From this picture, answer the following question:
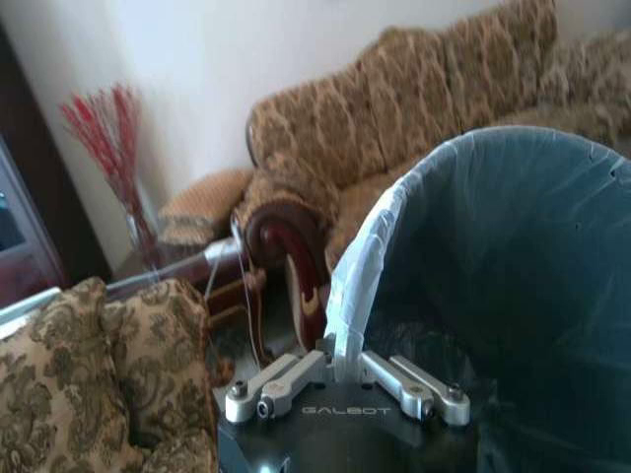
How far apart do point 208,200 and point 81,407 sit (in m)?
1.09

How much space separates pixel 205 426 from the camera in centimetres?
88.3

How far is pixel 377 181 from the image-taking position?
1876 mm

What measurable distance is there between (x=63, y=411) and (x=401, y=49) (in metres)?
2.04

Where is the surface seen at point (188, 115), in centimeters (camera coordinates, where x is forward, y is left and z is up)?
(207.6, 85.6, 59.9)

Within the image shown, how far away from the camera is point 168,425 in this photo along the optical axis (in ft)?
2.80

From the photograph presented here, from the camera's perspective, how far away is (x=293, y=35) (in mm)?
2088

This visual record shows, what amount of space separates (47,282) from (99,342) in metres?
1.37

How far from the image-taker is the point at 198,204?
173.3cm

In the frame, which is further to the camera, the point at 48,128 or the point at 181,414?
the point at 48,128

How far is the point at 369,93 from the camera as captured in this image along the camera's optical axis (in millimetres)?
1978

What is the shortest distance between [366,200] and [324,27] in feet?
3.36

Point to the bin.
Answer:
(513,286)

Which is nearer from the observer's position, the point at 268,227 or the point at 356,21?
the point at 268,227

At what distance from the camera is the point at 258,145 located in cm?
190.9

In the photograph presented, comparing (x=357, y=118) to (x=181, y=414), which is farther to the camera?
(x=357, y=118)

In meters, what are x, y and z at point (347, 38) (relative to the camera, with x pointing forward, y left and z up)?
(2.152, -0.181, 1.007)

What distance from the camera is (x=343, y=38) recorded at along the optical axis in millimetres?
2148
